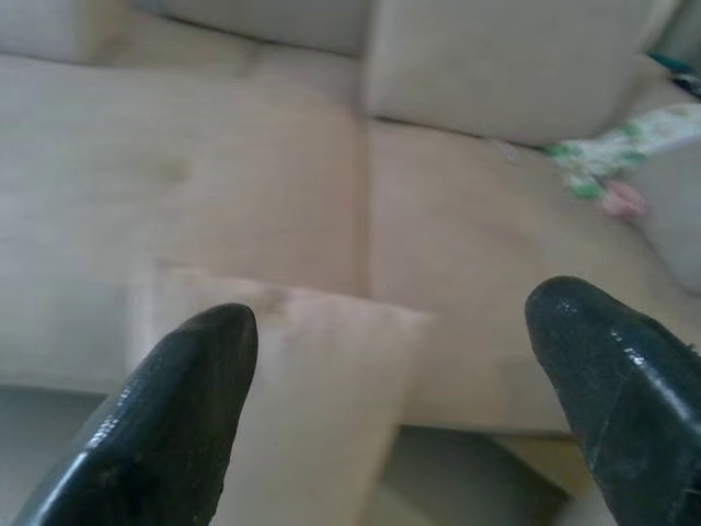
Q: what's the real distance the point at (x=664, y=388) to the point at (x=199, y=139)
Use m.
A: 0.833 m
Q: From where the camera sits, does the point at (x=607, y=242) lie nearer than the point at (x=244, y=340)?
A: no
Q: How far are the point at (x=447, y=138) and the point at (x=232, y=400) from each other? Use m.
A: 0.940 m
